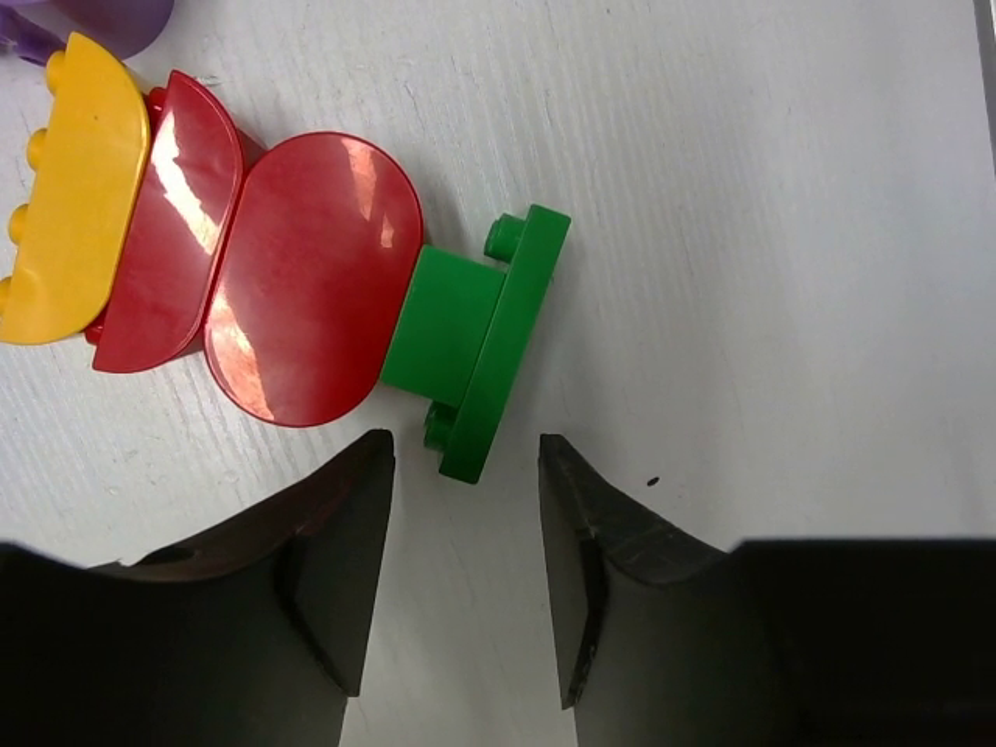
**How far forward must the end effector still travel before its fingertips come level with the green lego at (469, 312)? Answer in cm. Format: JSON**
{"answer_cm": 1.5}

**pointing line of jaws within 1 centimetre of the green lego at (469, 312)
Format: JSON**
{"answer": false}

